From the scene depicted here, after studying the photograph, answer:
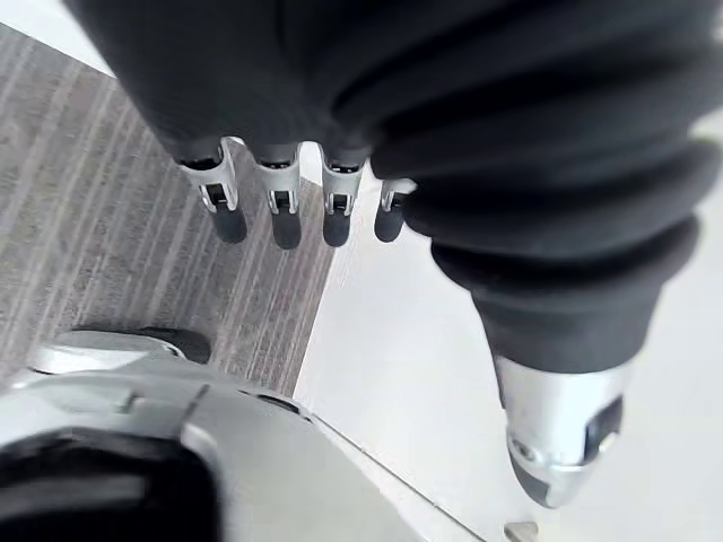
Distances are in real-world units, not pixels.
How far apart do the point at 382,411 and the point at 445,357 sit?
13.4 cm

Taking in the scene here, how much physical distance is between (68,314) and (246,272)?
0.774 feet

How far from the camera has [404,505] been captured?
14.41 inches

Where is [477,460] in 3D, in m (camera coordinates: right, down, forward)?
(0.094, 0.158, 0.301)

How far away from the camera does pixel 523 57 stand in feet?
0.143

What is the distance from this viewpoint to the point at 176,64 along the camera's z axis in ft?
0.209

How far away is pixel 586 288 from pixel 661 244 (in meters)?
0.015

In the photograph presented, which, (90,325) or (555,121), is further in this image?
(90,325)

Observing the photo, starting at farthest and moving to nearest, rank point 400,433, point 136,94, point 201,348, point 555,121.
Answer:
1. point 201,348
2. point 400,433
3. point 136,94
4. point 555,121

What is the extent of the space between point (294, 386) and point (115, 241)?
1.204 ft

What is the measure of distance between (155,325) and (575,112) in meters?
0.581

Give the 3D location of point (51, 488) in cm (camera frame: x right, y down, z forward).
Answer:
(-8.9, 5.8, 9.4)

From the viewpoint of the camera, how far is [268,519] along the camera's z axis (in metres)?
0.079

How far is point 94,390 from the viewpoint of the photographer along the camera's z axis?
119mm

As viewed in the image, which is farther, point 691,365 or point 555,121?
point 691,365

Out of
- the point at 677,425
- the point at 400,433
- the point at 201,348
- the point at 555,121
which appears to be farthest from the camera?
the point at 201,348

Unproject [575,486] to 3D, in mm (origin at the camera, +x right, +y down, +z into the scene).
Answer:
(64, 64, 106)

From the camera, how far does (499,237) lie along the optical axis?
0.060 meters

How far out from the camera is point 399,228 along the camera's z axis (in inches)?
6.21

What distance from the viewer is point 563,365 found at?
7.4 cm

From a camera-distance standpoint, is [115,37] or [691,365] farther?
[691,365]

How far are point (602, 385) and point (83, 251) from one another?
582 millimetres

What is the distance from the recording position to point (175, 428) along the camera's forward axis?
0.363 ft
